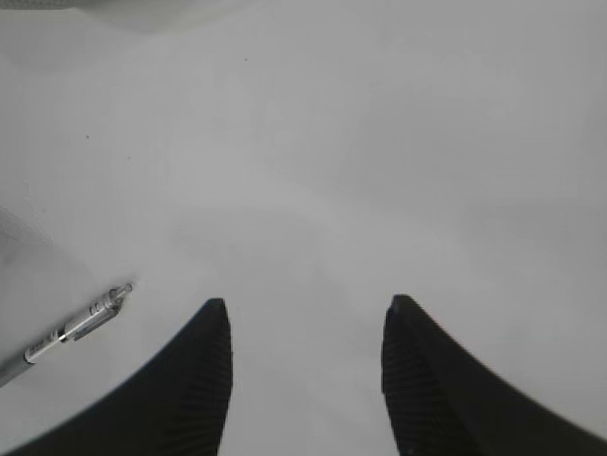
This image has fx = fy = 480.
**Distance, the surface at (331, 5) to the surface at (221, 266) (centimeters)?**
16.8 cm

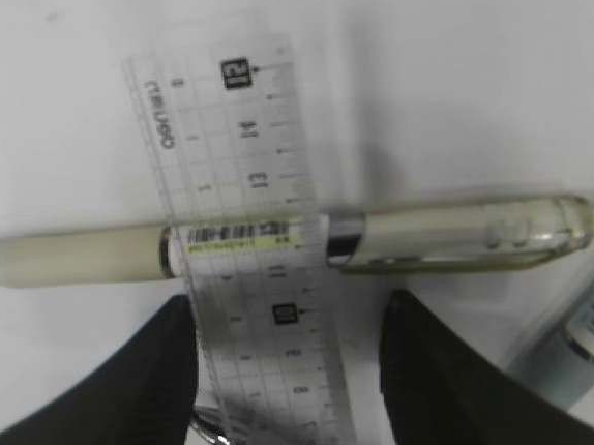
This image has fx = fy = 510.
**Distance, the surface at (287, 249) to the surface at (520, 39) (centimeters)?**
5.8 cm

